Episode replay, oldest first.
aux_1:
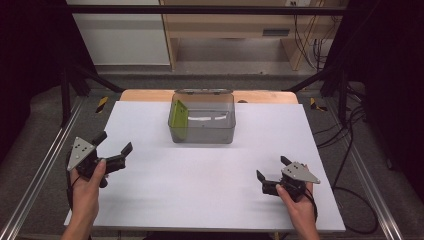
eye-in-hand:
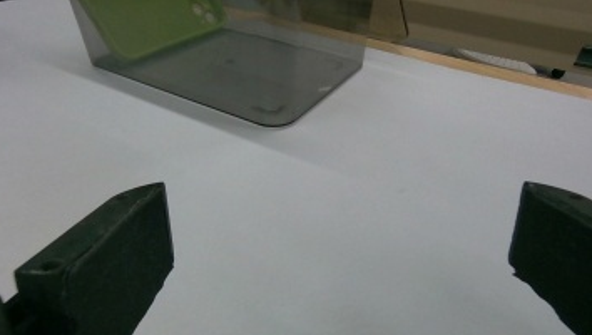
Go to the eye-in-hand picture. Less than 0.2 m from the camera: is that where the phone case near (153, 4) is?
no

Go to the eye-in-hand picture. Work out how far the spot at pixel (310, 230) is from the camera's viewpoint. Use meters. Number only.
0.19

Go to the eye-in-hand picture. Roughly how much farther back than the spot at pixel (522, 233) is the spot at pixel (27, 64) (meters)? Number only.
0.26

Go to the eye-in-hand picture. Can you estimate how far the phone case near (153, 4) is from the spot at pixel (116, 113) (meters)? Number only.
0.08

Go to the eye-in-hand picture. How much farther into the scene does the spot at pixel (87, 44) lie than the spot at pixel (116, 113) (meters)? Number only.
0.05

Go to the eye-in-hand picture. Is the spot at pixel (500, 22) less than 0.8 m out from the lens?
no

